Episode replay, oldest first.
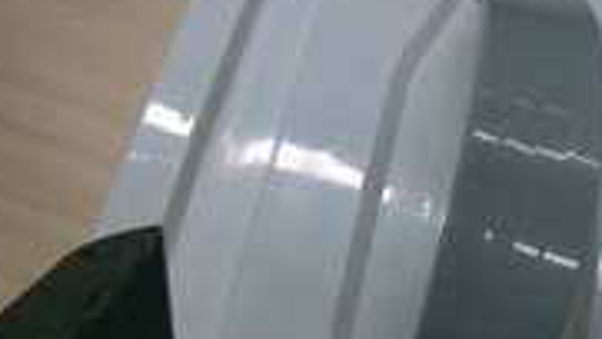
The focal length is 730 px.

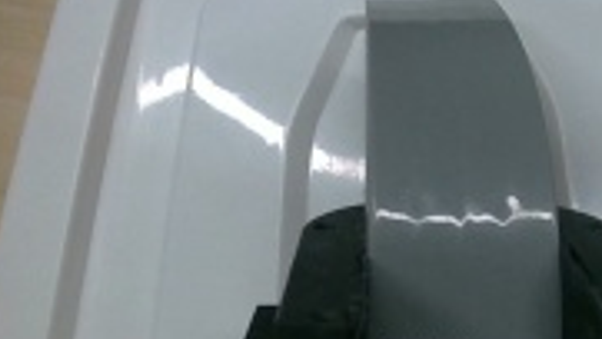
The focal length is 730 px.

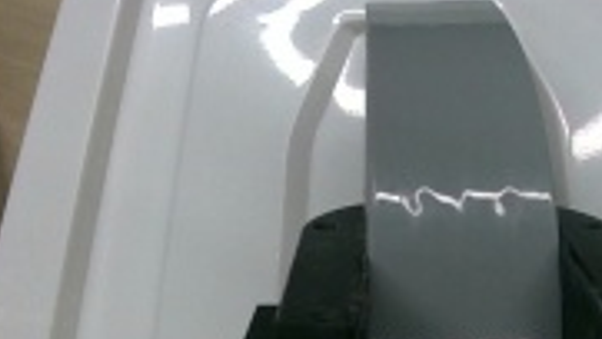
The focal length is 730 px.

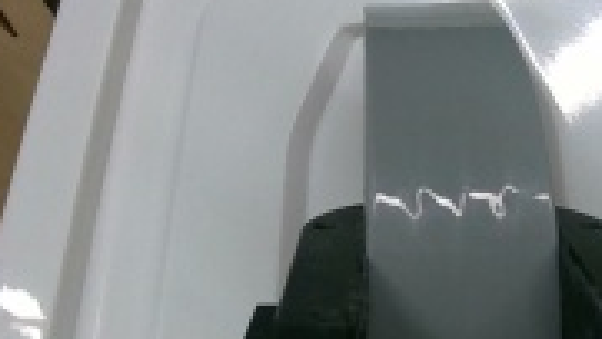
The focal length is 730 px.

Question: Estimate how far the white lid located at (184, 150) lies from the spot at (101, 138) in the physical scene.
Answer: 20 millimetres

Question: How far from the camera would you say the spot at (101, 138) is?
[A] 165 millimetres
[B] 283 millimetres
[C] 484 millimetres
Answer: [A]

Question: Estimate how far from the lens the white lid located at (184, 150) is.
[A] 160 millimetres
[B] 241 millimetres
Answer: [A]

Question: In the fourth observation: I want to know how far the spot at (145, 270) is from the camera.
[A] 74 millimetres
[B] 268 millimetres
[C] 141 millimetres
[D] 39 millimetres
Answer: [C]

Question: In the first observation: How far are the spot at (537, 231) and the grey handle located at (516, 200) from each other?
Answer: 6 millimetres

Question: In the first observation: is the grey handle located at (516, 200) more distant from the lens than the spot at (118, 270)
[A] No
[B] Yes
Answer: [B]

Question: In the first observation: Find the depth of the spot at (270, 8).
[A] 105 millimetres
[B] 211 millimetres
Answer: [B]

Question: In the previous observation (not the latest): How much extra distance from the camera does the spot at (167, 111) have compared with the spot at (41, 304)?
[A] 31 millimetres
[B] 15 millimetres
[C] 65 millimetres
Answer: [A]

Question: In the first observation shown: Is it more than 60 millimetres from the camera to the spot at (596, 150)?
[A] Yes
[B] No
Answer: [A]

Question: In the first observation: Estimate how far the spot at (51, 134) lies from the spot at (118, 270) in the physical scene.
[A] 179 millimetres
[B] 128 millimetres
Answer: [B]

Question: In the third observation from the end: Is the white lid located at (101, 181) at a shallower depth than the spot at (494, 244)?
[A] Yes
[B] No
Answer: [B]

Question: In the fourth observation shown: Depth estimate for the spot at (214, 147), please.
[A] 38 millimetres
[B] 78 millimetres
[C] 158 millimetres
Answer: [C]

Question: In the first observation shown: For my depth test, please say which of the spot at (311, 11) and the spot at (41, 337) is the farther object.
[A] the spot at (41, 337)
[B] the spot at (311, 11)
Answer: [B]

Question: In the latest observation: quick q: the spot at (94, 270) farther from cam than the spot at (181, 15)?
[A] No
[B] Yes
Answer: [A]

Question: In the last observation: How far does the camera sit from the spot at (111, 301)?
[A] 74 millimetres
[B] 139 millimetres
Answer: [B]

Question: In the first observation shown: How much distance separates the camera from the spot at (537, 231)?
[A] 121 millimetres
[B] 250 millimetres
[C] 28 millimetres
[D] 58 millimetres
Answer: [A]

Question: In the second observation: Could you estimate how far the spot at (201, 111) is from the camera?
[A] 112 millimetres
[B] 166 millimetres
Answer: [B]

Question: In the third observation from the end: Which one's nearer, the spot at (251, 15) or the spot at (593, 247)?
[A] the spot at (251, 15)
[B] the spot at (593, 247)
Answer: [B]

